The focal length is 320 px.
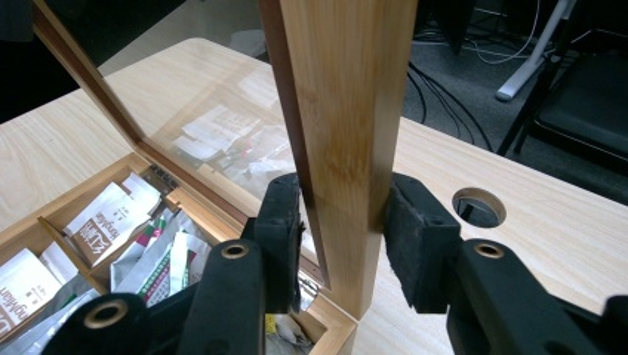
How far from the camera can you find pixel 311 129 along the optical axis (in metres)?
0.076

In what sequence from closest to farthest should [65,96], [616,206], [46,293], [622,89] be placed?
[46,293], [616,206], [65,96], [622,89]

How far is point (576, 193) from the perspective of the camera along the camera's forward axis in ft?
1.063

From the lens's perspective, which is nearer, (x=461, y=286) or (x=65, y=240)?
(x=461, y=286)

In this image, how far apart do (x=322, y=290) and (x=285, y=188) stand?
118mm

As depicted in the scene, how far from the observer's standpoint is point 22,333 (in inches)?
6.83

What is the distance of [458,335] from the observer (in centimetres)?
6.9

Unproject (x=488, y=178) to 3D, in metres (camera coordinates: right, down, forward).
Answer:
(0.185, 0.001, 0.340)

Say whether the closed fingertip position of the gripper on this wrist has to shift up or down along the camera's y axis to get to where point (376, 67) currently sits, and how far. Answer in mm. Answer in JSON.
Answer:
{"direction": "up", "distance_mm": 26}

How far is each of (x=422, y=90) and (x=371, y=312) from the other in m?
1.463

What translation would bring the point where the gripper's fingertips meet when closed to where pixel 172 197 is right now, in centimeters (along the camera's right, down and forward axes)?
(-11.3, 0.9, 12.5)

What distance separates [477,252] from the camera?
2.67 inches

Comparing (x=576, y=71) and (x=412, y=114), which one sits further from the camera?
(x=412, y=114)

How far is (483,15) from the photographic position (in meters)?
1.915

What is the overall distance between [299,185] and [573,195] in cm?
35.1

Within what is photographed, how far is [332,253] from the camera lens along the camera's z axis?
0.120 metres

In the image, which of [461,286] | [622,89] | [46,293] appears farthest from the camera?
[622,89]

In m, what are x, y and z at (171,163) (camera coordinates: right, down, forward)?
(-0.113, -0.011, 0.255)

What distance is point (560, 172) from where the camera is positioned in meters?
1.159

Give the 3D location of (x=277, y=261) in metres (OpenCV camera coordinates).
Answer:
(-0.008, 0.019, 0.074)

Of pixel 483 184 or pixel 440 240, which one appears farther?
pixel 483 184

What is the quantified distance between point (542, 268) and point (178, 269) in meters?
0.287

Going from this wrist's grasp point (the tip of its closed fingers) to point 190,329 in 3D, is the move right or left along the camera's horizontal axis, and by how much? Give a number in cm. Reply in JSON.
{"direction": "left", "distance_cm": 2.8}

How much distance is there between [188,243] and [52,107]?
1.341 feet

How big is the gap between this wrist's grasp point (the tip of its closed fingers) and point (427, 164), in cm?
27.1

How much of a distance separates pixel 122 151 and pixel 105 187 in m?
0.147

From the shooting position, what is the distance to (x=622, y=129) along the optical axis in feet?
2.265
